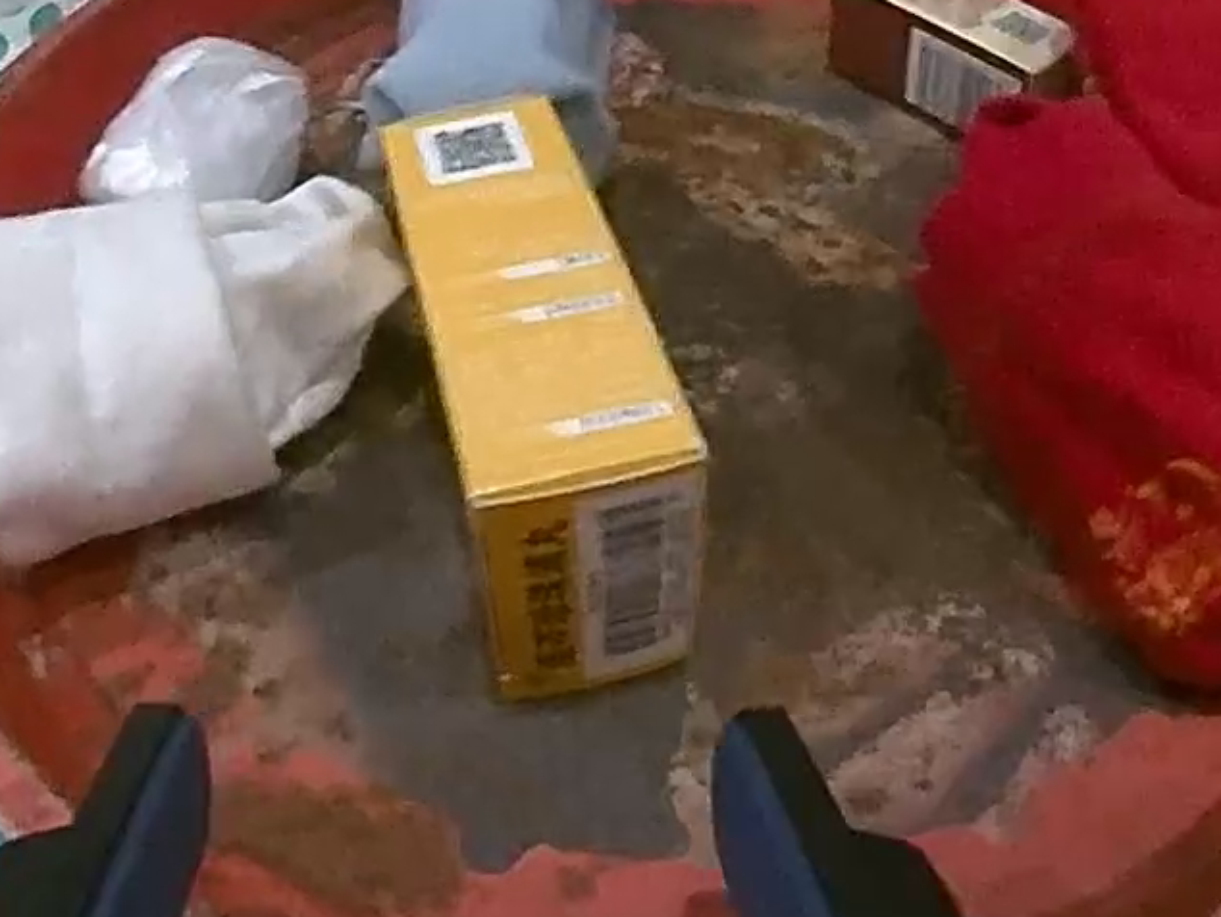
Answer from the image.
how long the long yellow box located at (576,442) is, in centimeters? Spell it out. Ten centimetres
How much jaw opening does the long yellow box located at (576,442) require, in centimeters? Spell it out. Three centimetres
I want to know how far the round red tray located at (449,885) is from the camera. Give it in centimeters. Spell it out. Sixteen centimetres
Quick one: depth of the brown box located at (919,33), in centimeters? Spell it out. Twenty-six centimetres
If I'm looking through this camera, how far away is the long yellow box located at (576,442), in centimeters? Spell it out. Fifteen centimetres
